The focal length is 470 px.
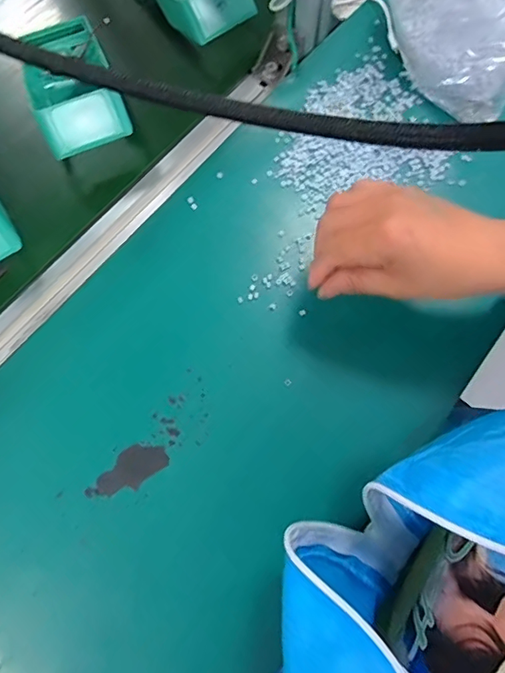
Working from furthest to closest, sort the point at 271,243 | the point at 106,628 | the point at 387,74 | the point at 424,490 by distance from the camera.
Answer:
the point at 387,74, the point at 271,243, the point at 106,628, the point at 424,490

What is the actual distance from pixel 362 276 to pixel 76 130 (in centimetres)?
29.4

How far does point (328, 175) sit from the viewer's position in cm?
42.9

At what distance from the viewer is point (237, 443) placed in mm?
376

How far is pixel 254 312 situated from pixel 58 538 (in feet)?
0.730

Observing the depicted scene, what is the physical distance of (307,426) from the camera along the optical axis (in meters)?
0.379

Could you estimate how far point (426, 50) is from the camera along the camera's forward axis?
0.429 metres

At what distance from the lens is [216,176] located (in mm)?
427

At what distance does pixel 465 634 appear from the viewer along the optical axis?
252 millimetres

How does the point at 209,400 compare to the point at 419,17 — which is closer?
the point at 209,400

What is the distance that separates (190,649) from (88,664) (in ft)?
0.224

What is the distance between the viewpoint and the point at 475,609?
256mm

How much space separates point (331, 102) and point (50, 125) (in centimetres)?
27.1

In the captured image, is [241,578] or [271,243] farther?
[271,243]

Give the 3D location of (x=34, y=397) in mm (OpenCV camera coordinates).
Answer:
(-176, 48, 379)

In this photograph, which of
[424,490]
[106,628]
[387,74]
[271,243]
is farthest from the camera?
[387,74]

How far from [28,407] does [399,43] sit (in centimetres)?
48.2

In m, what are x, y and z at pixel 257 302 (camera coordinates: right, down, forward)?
(0.004, -0.030, 0.397)

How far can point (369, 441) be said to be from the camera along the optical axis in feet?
1.233

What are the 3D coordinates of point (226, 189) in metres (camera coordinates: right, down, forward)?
(-0.024, -0.138, 0.424)

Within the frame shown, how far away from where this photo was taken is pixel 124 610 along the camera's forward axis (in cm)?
34.6

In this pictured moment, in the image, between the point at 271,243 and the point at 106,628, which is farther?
the point at 271,243

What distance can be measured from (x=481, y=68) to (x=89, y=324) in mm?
420
